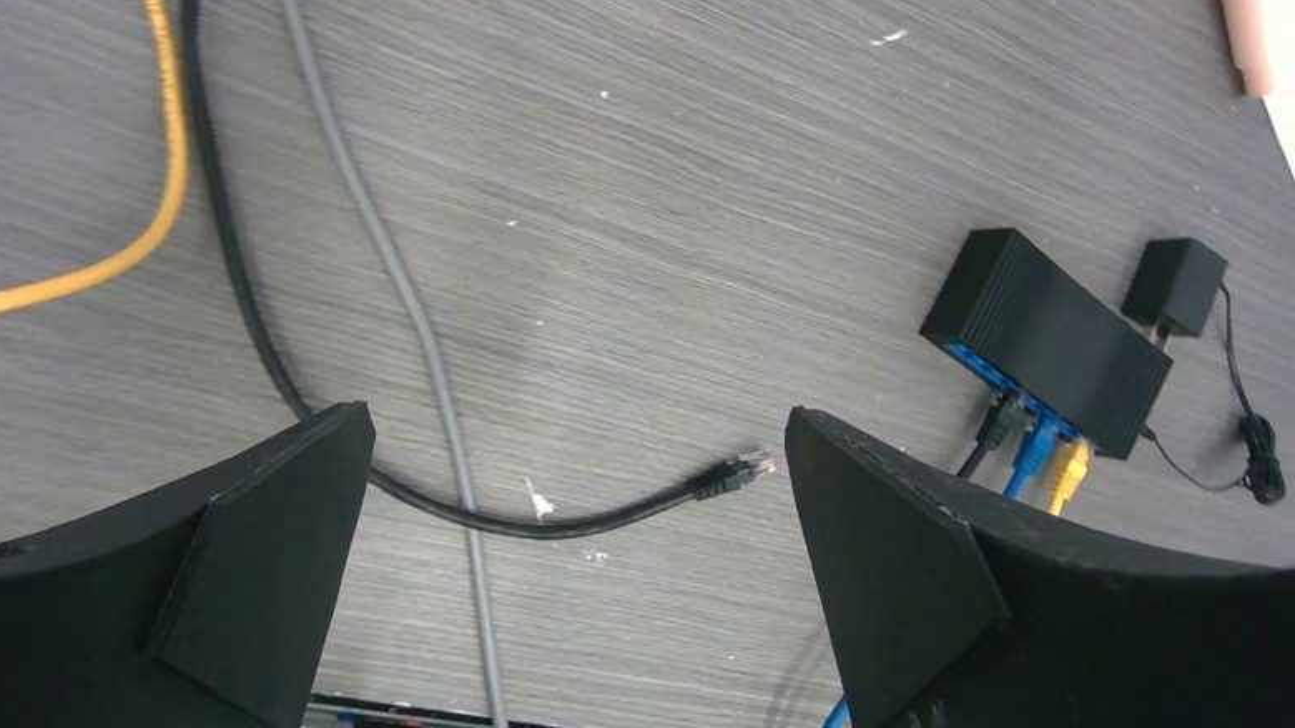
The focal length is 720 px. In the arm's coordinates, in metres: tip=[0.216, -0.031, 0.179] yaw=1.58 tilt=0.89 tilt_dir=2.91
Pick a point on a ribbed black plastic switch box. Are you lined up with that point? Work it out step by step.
Ribbed black plastic switch box: pixel (1018, 321)
Spot straight below the gripper: (465, 363)
Error right in the picture ≈ 0.277 m
Error up in the picture ≈ 0.019 m
Picture right, in the arm's axes = (cos(yaw), sin(yaw)) = (cos(1.58), sin(1.58)) = (-0.009, 1.000)
Picture up, in the arm's axes = (-sin(yaw), cos(yaw)) = (-1.000, -0.009)
Move = error right × picture right + error up × picture up = 0.277 × (-0.009, 1.000) + 0.019 × (-1.000, -0.009) = (-0.021, 0.277) m
New position = tip + move = (0.216, -0.031) + (-0.021, 0.277) = (0.195, 0.246) m
Length of the move = √((-0.021)² + 0.277²) = 0.278 m
Lined up (within 0.02 m)? 0.278 ≥ 0.02, so no
